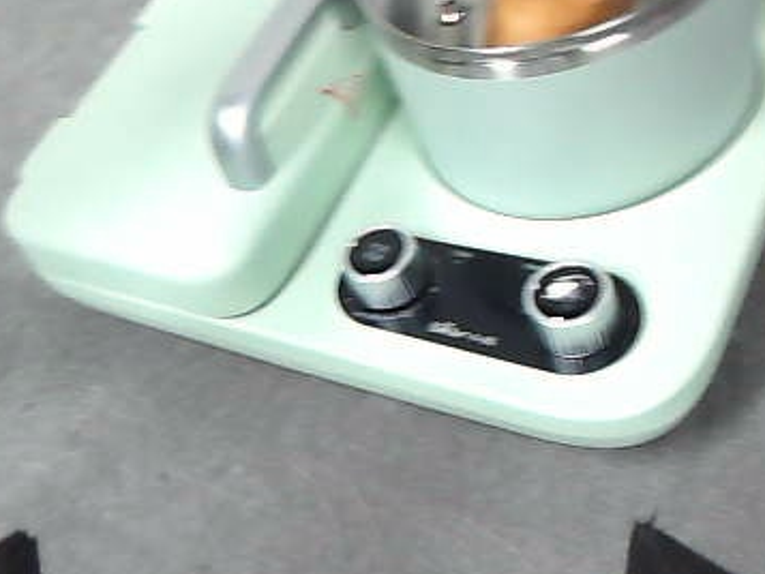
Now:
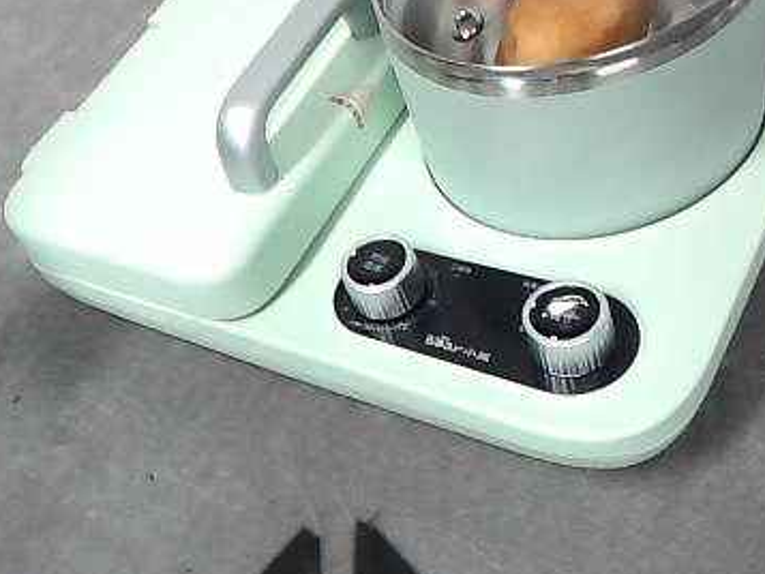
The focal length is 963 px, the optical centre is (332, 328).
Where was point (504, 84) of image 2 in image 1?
[493, 66]
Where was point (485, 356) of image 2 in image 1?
[491, 340]
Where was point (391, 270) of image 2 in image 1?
[391, 259]
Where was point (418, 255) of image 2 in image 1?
[419, 243]
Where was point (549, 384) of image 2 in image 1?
[556, 365]
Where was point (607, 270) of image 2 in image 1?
[608, 249]
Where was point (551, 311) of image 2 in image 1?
[555, 292]
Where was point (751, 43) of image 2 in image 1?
[738, 12]
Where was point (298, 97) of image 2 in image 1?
[289, 90]
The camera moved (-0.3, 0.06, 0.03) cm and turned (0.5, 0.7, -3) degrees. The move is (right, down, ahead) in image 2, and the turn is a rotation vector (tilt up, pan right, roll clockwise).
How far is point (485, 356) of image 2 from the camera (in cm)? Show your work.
Match in image 1: (491, 340)
Lens distortion: small
Corrected for the turn = (491, 340) rotated by (-0.5, -0.7, 3) degrees = (478, 356)
Parallax in x = 478 − 485 = -7 px, too small to triangulate
Depth ≈ 38.7 cm
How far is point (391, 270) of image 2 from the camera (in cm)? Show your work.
Match in image 1: (391, 259)
Lens distortion: small
Corrected for the turn = (391, 259) rotated by (-0.5, -0.7, 3) degrees = (382, 270)
Parallax in x = 382 − 391 = -9 px, too small to triangulate
Depth ≈ 40.5 cm
